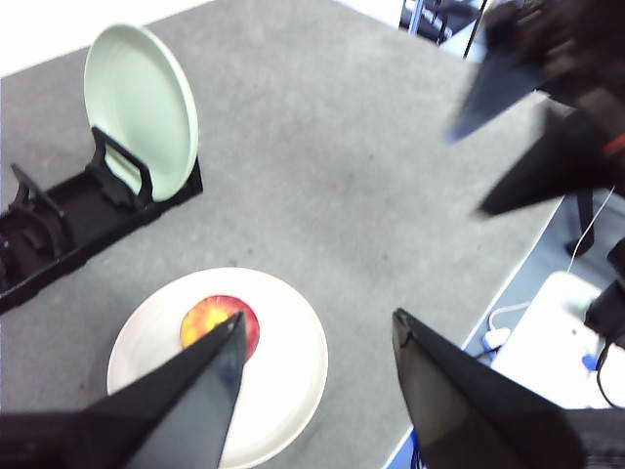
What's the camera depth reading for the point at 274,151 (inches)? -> 25.5
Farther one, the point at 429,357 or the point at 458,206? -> point at 458,206
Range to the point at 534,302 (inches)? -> 21.3
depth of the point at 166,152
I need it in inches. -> 20.7
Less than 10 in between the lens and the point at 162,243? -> no
